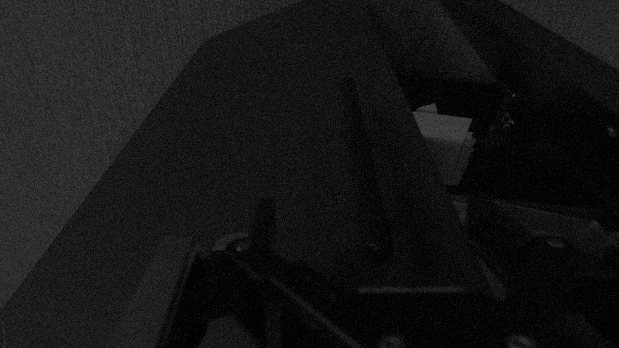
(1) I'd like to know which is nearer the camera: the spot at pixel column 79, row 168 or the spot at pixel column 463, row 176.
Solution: spot at pixel column 463, row 176
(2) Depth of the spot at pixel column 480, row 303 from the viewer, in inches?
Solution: 3.6
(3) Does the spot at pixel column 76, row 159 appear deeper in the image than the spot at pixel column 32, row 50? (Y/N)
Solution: Y
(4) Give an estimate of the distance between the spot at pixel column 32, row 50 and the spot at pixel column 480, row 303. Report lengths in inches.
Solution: 43.1
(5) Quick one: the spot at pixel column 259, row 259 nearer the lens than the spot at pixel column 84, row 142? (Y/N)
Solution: Y
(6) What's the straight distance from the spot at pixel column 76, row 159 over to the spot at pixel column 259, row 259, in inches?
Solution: 46.0
